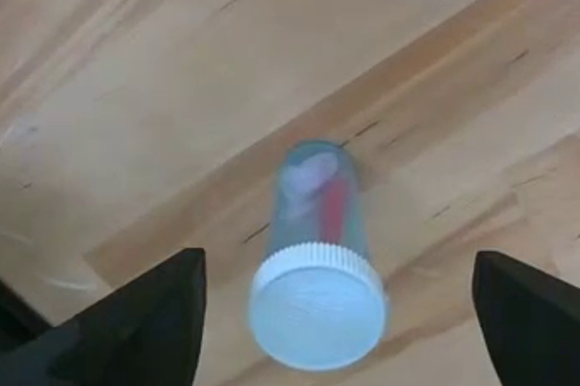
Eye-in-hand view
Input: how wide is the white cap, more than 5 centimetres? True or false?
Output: False.
